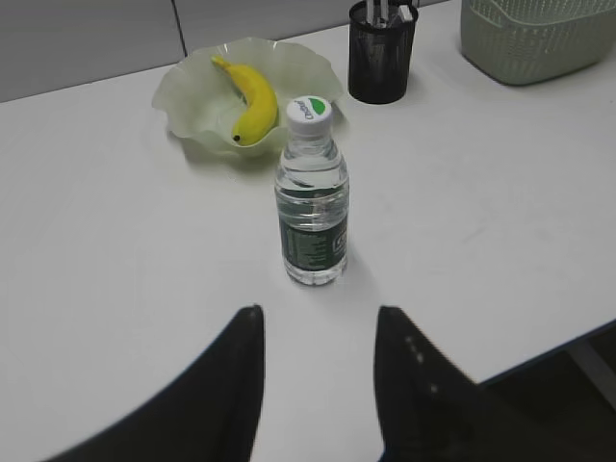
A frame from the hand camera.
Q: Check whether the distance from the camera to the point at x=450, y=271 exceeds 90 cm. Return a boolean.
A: False
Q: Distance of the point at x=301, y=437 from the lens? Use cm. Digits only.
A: 33.7
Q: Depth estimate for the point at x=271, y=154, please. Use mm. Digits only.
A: 546
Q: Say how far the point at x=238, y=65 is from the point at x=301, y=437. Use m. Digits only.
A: 0.450
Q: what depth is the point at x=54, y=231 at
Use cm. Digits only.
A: 47.7
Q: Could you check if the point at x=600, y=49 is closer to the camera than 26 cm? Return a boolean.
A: False
